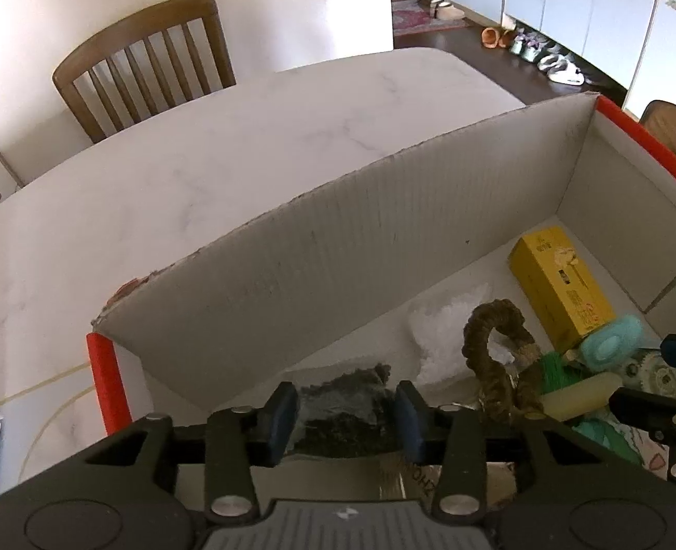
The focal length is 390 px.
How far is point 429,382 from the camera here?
7.27 inches

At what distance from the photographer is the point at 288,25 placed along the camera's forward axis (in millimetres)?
966

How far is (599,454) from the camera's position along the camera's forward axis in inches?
2.55

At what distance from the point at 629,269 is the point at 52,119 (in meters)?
1.314

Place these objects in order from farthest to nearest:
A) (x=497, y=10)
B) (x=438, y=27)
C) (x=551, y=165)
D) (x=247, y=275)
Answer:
(x=438, y=27)
(x=497, y=10)
(x=551, y=165)
(x=247, y=275)

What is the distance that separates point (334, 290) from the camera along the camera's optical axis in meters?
0.193

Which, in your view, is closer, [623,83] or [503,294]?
[503,294]

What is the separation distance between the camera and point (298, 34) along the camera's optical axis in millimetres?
1000

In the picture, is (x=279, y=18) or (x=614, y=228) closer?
(x=614, y=228)

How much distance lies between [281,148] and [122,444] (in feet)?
0.990

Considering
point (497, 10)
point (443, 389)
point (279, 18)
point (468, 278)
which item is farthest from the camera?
point (497, 10)

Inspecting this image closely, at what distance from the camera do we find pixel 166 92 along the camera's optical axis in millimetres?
929

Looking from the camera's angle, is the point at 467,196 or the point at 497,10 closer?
the point at 467,196

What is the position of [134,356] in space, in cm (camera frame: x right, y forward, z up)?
(-8.8, 14.8, -3.4)

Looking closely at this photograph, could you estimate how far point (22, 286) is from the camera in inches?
11.58

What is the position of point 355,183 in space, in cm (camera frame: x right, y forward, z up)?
(0.7, 15.3, 3.7)

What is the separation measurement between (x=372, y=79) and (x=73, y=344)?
387 millimetres

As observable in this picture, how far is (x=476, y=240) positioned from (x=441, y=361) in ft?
0.264

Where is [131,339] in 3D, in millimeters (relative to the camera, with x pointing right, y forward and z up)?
(-86, 143, -26)

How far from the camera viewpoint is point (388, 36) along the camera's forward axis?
1102 mm

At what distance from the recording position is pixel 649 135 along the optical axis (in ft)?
0.455

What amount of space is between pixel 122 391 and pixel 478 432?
0.399ft

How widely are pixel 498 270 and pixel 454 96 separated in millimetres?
220
